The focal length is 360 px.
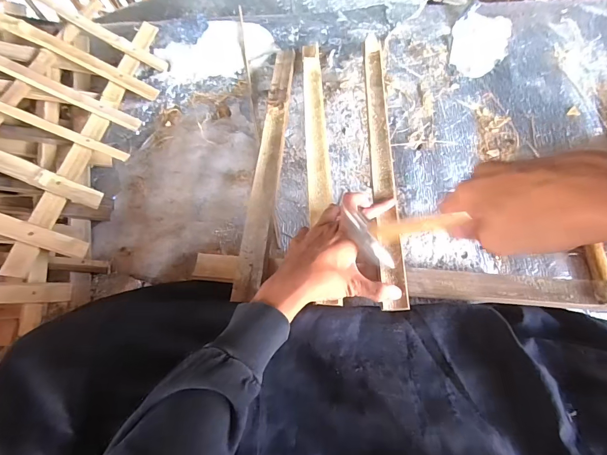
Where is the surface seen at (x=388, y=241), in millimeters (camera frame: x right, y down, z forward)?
(110, 18, 465)

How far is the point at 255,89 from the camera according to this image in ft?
2.191

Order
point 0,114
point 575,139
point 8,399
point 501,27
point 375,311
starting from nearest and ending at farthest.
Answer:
point 8,399, point 375,311, point 0,114, point 575,139, point 501,27

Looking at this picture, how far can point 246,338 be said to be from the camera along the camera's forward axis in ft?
1.121

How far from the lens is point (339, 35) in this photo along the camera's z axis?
70.7cm

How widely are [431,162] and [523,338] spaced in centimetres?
31.6

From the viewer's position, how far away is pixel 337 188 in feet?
1.964

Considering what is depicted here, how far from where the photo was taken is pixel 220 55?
27.08 inches

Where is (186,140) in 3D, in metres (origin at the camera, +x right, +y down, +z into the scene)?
(-0.205, -0.153, 0.627)

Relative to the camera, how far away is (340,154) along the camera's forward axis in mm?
622

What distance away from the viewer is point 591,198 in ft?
0.727

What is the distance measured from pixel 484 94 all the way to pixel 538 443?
1.834 feet

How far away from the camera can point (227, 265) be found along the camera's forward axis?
45.9 cm

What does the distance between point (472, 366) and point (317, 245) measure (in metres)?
0.210

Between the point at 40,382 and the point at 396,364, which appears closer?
the point at 40,382

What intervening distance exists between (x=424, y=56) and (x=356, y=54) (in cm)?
13.0

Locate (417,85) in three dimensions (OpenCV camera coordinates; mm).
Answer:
(211, -263, 662)

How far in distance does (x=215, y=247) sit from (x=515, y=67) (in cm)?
63.1

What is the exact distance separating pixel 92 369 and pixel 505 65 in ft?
2.589

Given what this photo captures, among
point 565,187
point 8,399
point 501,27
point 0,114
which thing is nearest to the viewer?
point 565,187

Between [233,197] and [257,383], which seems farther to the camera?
[233,197]

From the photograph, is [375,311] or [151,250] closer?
[375,311]

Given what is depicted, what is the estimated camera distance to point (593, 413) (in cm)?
34.5
